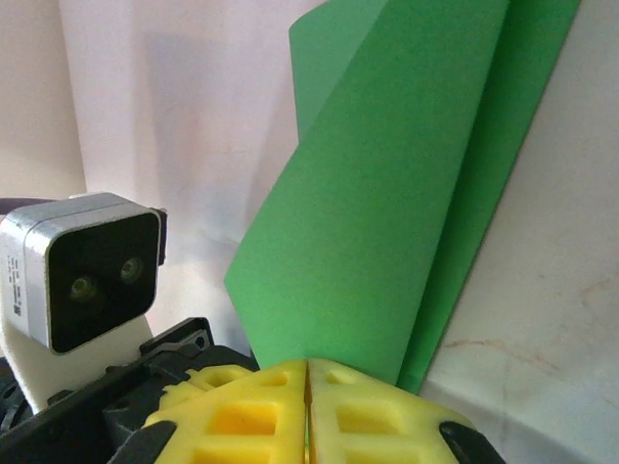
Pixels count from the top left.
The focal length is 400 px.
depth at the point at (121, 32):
11.9 inches
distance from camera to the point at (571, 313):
2.8 inches
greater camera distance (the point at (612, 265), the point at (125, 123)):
the point at (125, 123)
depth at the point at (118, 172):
15.5 inches
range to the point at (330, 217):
3.5 inches
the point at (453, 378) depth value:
3.7 inches
